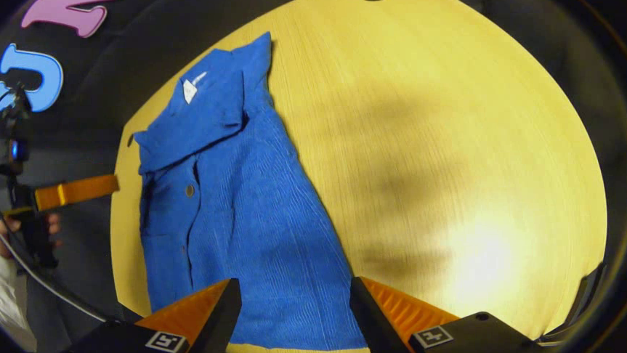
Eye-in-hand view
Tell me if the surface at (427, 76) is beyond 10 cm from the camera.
yes

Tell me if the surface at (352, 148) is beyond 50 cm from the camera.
no

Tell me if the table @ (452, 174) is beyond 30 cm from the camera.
no

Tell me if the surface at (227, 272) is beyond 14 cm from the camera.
yes

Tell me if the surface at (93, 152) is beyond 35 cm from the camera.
yes

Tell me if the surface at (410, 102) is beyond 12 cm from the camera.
yes

